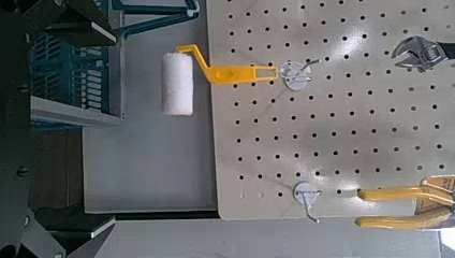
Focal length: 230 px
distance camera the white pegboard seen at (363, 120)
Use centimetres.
approximately 34.7 cm

